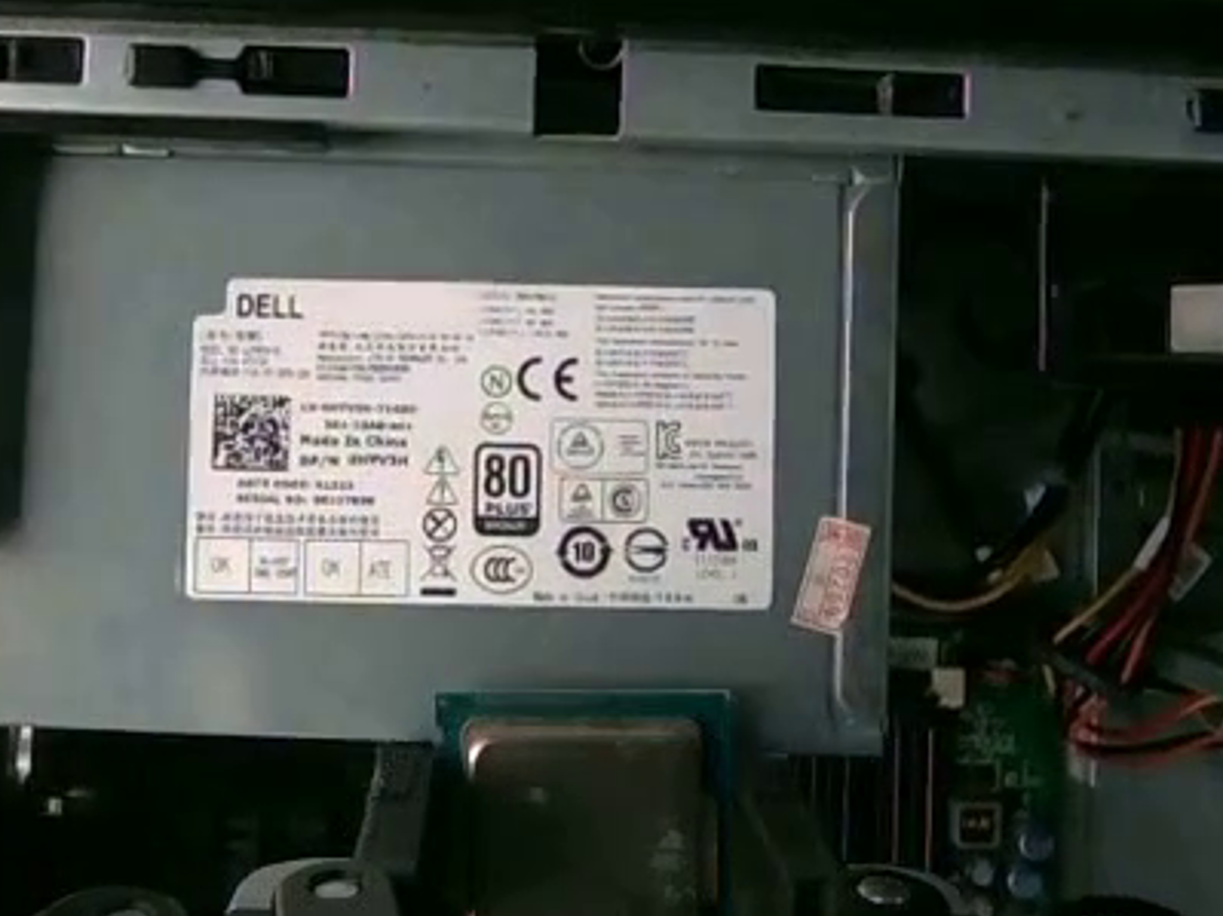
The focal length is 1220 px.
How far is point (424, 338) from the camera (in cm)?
16.1
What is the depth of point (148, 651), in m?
0.159
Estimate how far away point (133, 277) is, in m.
0.161
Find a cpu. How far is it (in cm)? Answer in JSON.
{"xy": [577, 828], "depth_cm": 14.9}
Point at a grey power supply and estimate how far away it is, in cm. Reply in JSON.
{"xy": [436, 384], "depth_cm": 16.1}
